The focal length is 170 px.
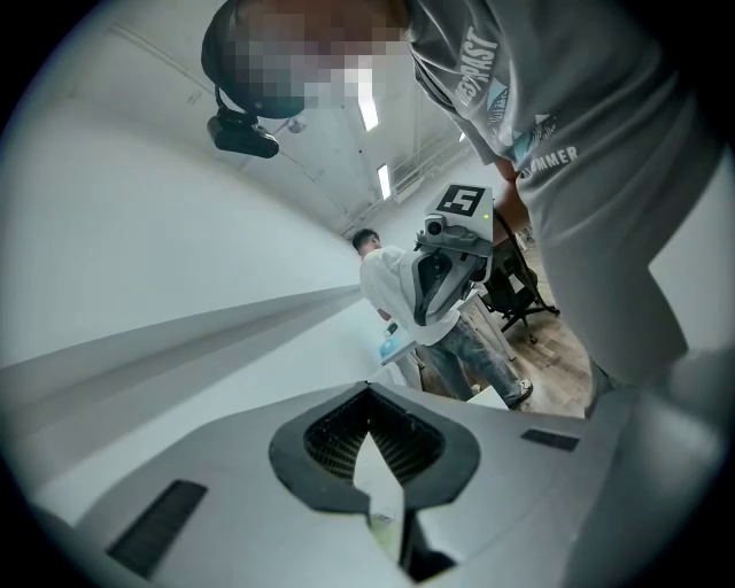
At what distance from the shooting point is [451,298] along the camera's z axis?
0.536 feet

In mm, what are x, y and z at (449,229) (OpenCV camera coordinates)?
(99, -81, 191)

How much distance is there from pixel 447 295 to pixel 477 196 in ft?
0.433

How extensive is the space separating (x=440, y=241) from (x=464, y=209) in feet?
0.161

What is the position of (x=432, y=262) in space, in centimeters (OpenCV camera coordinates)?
(8.1, -4.2, 20.8)

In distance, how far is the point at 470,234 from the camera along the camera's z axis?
0.586 feet

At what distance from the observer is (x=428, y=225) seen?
19.7 centimetres

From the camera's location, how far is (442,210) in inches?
7.56

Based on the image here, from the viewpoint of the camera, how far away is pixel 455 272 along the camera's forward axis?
17.6 centimetres

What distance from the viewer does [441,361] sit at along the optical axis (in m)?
1.012

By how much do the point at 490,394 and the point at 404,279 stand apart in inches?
20.29

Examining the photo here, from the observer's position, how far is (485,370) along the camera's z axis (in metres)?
0.819

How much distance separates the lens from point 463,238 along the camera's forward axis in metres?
0.181

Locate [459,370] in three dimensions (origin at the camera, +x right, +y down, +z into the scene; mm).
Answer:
(603, 490, 1009)

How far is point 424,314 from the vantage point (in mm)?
164
